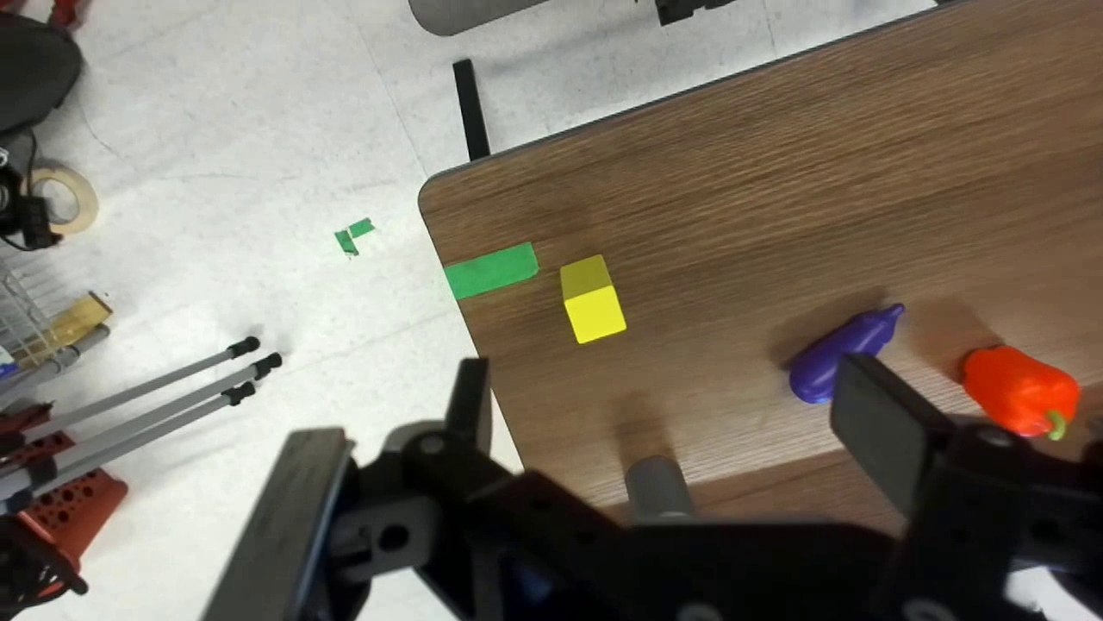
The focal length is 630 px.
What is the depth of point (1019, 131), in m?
0.388
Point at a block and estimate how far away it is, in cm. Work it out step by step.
Location: (591, 303)
Edge pixels: (566, 307), (615, 291)
Size in the image = sqrt((615 - 566)**2 + (307 - 291)**2) = 52 px
True size ~ 2.9 cm
Distance from the camera = focal length * true size / size in the image = 630 * 2.9 / 52 = 35.1 cm
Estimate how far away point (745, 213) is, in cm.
40.3
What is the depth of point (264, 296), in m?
1.127
